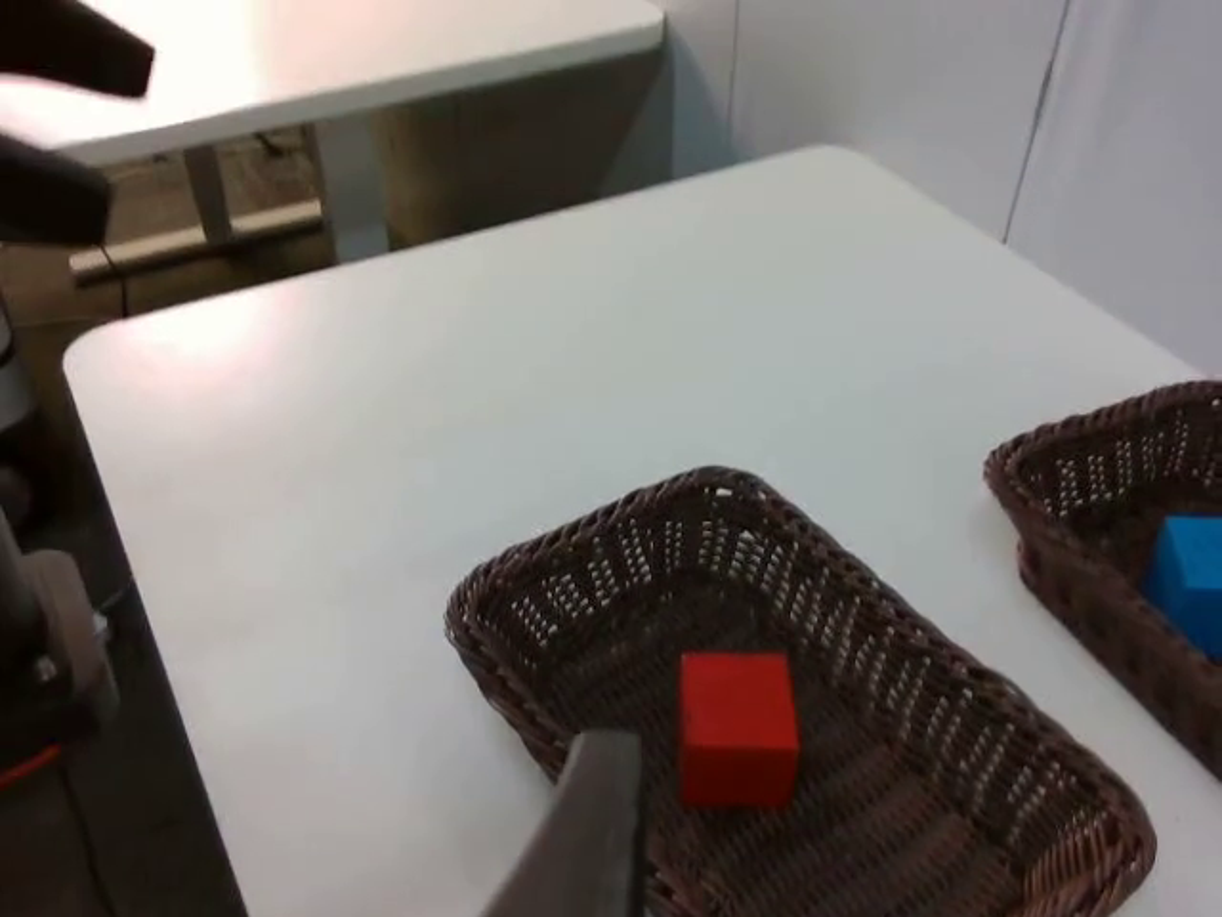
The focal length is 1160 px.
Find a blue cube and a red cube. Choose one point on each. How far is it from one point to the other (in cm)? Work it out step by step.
Blue cube: at (1188, 579), depth ≈ 56.9 cm
Red cube: at (736, 725), depth ≈ 50.6 cm
Offset across the image ≈ 23.3 cm
Depth offset = 56.9 − 50.6 = 6.3 cm
Total distance = √(offset across the image² + depth offset²) = √(23.3² + 6.3²) = 24.1 cm
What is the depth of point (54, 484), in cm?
184.5
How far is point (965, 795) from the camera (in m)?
0.533
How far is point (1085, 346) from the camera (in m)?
0.840
